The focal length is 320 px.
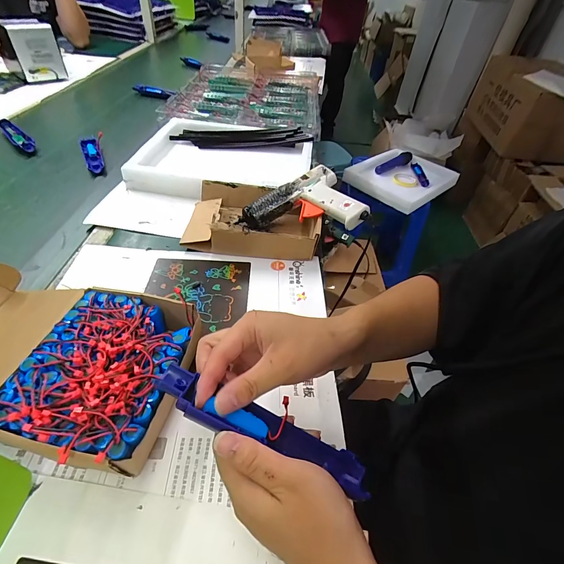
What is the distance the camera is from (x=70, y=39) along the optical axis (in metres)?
1.234

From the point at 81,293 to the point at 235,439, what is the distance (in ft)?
0.905

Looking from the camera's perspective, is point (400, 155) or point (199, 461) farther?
point (400, 155)

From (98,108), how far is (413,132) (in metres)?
1.614

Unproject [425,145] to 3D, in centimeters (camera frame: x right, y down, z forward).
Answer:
(79.5, -75.6, 177.6)

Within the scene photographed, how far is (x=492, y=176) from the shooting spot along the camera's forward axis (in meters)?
1.514

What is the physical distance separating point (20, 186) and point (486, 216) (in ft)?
5.792

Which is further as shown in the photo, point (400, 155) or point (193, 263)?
point (400, 155)

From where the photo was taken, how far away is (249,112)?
0.873 m

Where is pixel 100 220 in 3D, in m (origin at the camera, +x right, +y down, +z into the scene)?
(-0.306, -0.103, 0.540)

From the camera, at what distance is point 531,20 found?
1.383m

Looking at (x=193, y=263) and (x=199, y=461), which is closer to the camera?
(x=199, y=461)

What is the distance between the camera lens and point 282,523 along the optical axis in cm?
19.1

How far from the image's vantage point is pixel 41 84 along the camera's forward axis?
0.941 m

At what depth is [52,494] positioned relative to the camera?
0.277 meters

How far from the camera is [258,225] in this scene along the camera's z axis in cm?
54.9

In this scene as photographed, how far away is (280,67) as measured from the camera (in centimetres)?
116.6

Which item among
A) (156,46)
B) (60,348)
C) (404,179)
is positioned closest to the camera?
(60,348)

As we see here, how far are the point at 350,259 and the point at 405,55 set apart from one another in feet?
6.873

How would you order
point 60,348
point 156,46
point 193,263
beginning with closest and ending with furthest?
point 60,348 < point 193,263 < point 156,46

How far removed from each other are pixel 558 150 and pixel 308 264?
1.489 metres

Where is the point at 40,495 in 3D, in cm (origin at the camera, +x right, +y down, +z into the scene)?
(-20.7, 18.3, 27.5)

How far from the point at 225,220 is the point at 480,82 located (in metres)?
1.662
